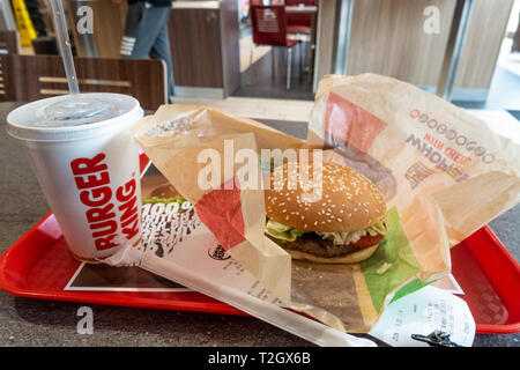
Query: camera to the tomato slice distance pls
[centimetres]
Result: 37.7
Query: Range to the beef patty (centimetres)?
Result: 37.6
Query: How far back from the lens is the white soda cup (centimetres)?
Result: 29.8
